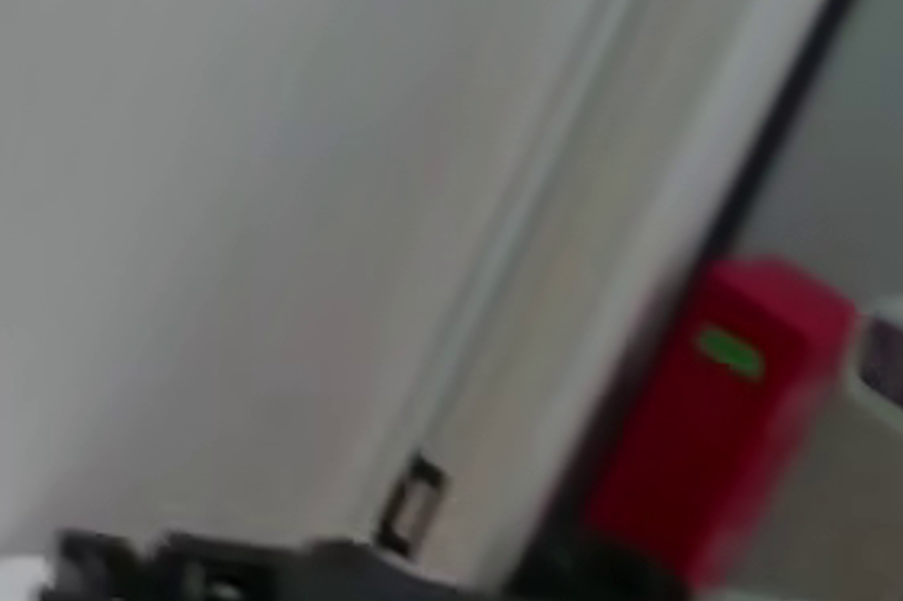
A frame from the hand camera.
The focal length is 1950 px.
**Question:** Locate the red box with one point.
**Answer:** (721, 396)

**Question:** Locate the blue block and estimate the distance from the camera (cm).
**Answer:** not visible

